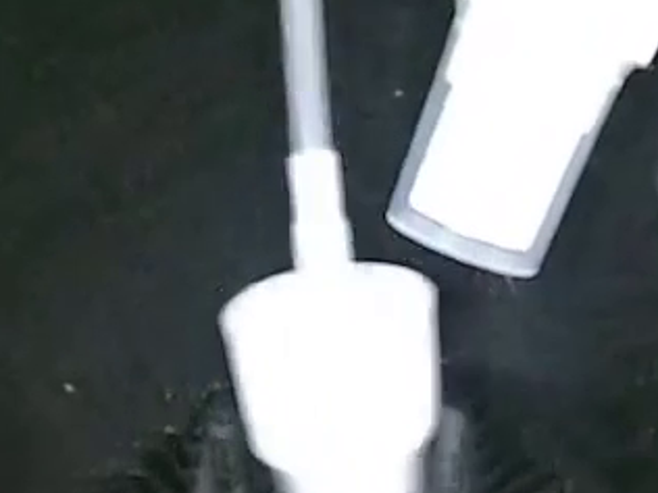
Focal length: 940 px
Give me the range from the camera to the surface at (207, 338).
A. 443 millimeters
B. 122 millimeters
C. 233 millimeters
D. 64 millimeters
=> B
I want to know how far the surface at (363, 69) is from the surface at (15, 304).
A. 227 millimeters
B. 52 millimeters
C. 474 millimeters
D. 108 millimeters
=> B
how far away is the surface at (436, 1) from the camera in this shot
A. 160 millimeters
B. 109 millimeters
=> B
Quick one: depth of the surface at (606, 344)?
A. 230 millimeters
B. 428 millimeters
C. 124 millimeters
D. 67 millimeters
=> C
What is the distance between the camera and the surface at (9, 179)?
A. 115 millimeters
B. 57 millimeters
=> A
